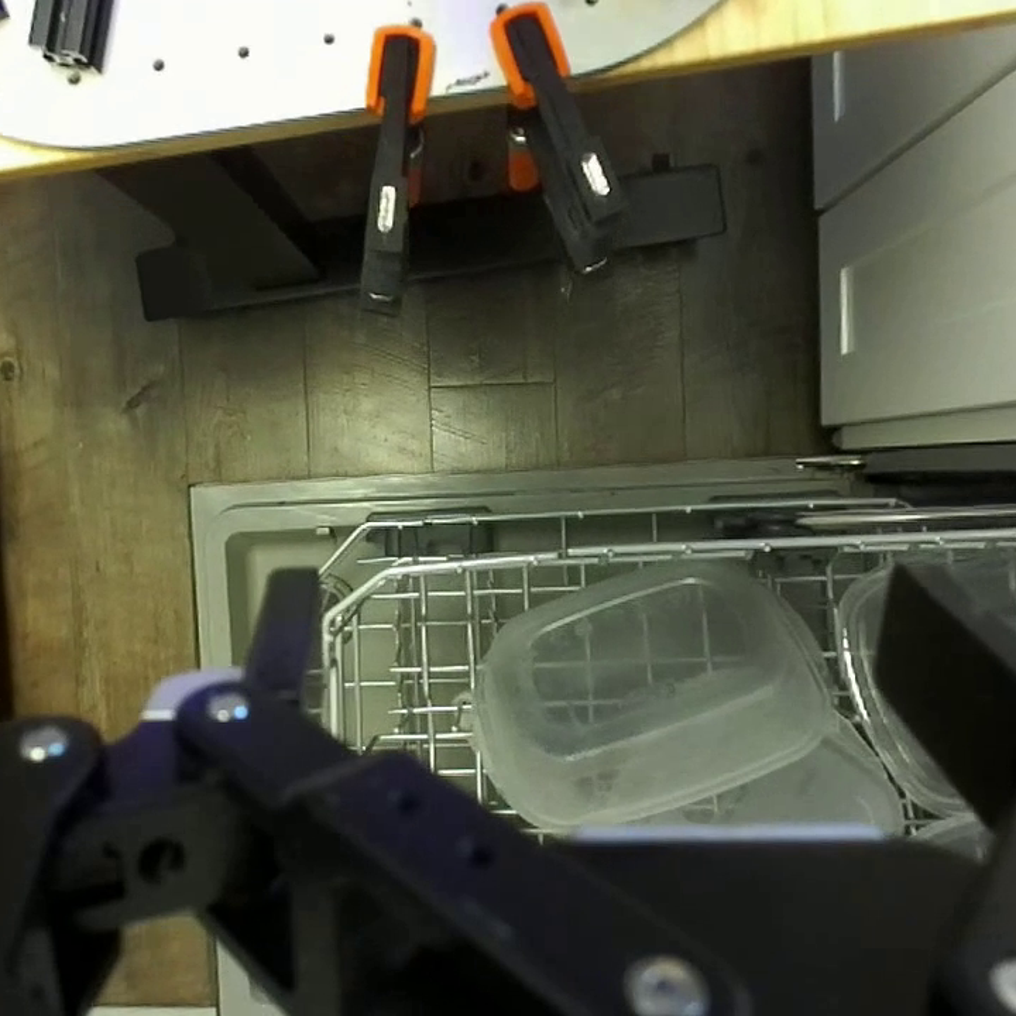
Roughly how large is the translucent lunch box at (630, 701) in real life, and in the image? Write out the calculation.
Real size ≈ 21.8 cm
Edges: (480, 762), (807, 630)
Apparent size = √((807 − 480)² + (762 − 630)²) = 353 px
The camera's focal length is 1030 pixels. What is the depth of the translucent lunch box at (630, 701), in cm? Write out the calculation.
Distance = focal length × real size / apparent size = 1030 × 21.8 / 353 = 63.6 cm
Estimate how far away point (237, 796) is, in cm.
10.4
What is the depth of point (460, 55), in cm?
48.3
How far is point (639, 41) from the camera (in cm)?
47.8
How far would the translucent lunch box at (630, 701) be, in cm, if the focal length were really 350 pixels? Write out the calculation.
Distance = focal length × real size / apparent size = 350 × 21.8 / 353 = 21.6 cm
